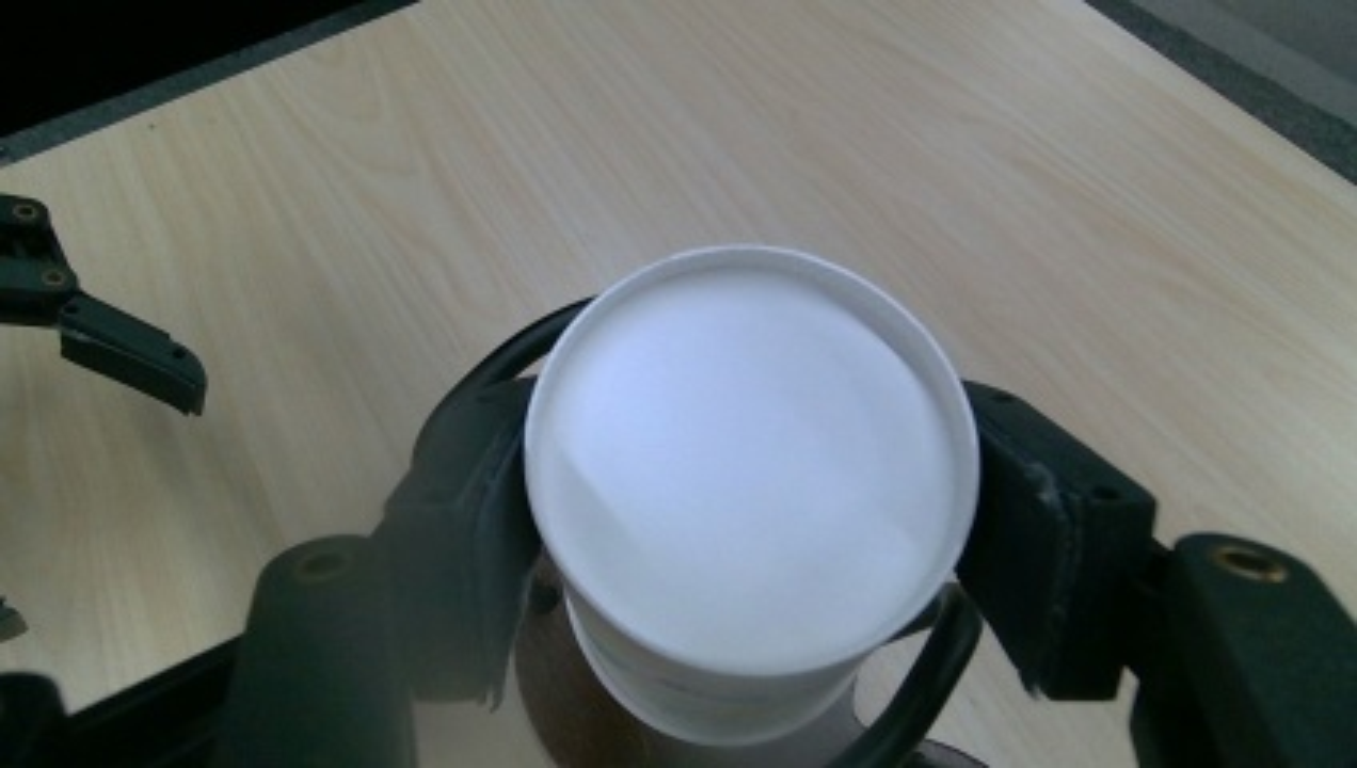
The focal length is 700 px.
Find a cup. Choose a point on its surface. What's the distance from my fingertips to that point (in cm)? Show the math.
Where the fingertips would meet: at (731, 436), depth ≈ 11.2 cm
Cup: at (750, 456), depth ≈ 8.4 cm
Ahead = object depth − fingertip depth = 8.4 − 11.2 = -2.8 cm
Right of the fingertips ≈ 0.0 cm
Down from the fingertips ≈ 0.0 cm
Distance = √(ahead² + right² + down²) = √((-2.8)² + 0.0² + 0.0²) = 2.8 cm
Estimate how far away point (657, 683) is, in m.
0.085
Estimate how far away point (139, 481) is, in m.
0.253
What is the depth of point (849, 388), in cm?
8.7
